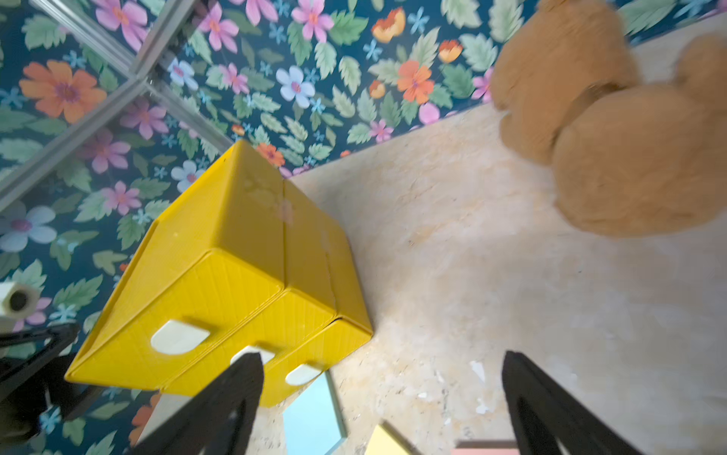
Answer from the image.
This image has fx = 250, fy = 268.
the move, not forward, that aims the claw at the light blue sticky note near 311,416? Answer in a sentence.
The in-plane displacement between the gripper axis and the light blue sticky note near 311,416 amounts to 3.1 inches to the left and 9.8 inches down.
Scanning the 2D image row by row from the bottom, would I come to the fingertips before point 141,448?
No.
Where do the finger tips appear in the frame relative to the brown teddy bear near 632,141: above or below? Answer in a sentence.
The finger tips appear below the brown teddy bear near 632,141 in the frame.
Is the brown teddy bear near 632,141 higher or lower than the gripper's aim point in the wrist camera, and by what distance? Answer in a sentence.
On the wrist cam picture, the brown teddy bear near 632,141 is away from where the fingers aim, vertically, by 2.1 inches up.
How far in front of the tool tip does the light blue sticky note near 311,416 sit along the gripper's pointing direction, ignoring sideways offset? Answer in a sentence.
The remaining forward travel before the fingers are even with the light blue sticky note near 311,416 is 4.6 inches.
